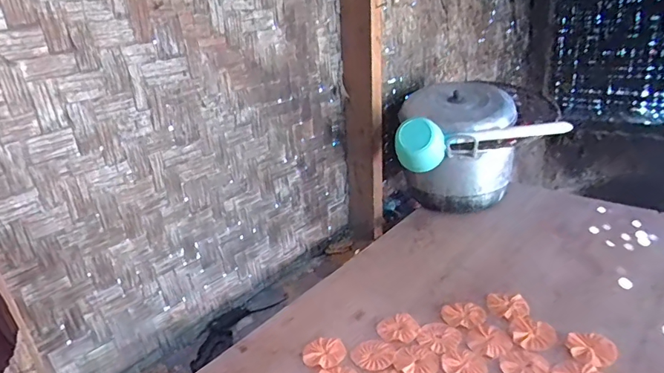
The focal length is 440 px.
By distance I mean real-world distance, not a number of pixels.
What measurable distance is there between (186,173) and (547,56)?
6.105 ft

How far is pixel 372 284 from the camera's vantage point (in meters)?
0.986

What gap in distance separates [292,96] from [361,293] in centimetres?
48.1

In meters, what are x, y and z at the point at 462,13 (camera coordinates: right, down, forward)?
(0.443, -0.587, 1.507)

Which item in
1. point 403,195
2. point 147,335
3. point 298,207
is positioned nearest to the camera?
point 147,335

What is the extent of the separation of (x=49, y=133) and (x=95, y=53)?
14.5 cm

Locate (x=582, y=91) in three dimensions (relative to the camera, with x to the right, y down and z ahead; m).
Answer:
(1.161, -0.439, 2.052)

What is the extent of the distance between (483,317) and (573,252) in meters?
0.303

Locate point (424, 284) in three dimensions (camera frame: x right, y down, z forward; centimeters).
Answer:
(20.0, 21.1, 95.6)

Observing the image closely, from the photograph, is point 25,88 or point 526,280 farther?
point 526,280

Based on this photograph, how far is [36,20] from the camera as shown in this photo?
637 mm

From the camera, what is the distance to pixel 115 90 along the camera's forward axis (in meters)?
0.744

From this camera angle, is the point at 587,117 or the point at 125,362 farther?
the point at 587,117

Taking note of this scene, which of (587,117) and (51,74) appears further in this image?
(587,117)

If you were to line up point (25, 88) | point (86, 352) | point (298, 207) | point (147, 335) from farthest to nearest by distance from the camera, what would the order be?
point (298, 207) > point (147, 335) > point (86, 352) > point (25, 88)

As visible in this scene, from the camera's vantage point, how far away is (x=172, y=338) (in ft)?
3.124

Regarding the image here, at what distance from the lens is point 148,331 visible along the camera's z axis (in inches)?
35.65

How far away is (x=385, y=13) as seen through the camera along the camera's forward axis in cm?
120.6

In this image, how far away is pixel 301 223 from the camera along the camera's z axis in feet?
3.864

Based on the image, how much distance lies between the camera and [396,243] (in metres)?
1.062

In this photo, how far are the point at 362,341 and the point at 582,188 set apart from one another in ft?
5.893

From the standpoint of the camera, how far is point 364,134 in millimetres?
1176

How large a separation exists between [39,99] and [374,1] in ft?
2.329
